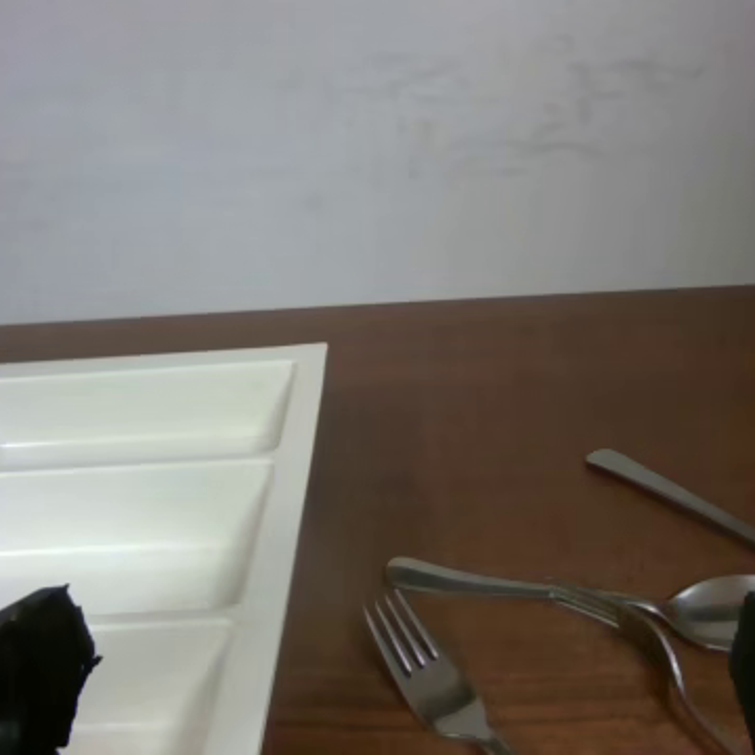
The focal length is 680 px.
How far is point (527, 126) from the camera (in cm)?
56.5
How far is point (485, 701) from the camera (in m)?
0.272
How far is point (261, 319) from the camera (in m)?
0.607
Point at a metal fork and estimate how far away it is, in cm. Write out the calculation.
Location: (443, 701)
Edges: (407, 700), (457, 669)
Apparent span = sqrt((457 - 407)^2 + (700 - 669)^2) = 59 px
Physical span: about 2.4 cm
Depth = focal length * physical span / apparent span = 680 * 2.4 / 59 = 27.7 cm
